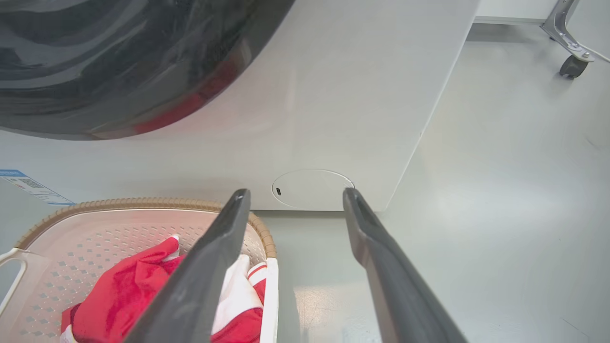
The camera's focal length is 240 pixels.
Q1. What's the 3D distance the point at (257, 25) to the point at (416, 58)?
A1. 12.5 centimeters

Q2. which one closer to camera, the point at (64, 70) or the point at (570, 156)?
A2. The point at (64, 70)

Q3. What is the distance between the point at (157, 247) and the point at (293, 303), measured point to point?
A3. 19.3 centimeters

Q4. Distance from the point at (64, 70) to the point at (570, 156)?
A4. 73.2 centimeters

